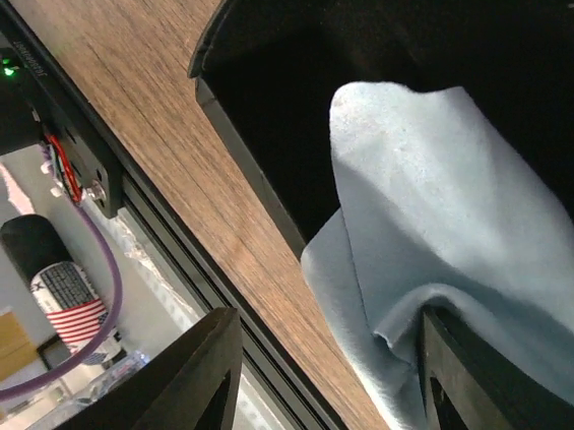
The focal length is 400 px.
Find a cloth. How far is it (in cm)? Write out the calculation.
Position in the image: (445, 221)
Endpoints: (335, 337), (569, 220)
Apparent span = sqrt((569 - 335)^2 + (337 - 220)^2) = 262 px
True span: about 5.4 cm
Distance from the camera = focal length * true span / apparent span = 400 * 5.4 / 262 = 8.2 cm
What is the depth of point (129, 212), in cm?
27.9
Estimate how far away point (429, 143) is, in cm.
7.6
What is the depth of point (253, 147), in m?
0.089
